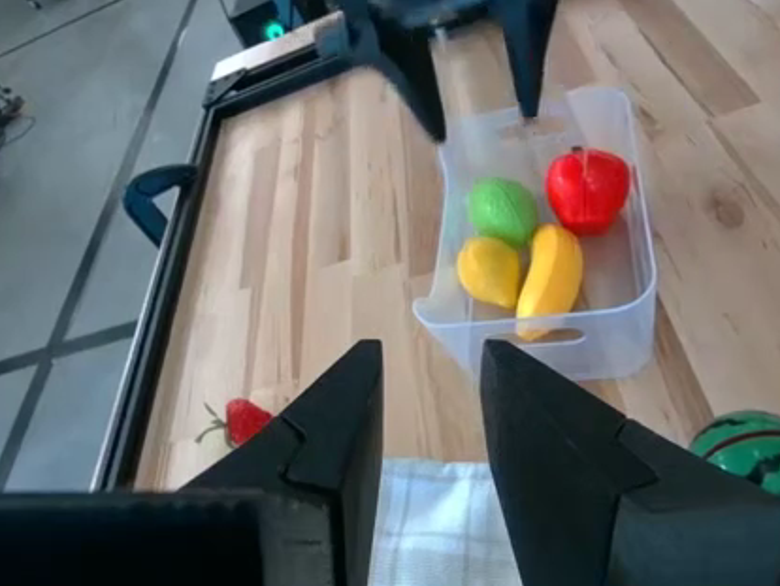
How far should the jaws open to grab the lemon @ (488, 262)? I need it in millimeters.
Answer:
I'd estimate 42 millimeters.
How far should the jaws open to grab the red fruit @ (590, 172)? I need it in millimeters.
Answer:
I'd estimate 54 millimeters.
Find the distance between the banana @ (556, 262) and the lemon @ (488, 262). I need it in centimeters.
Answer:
Approximately 4.7 centimeters.
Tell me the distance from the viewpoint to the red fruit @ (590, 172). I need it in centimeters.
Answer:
That's 40.8 centimeters.
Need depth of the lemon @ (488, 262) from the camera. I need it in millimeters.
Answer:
It's about 425 millimeters away.
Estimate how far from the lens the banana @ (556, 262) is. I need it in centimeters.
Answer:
Maybe 40.1 centimeters.
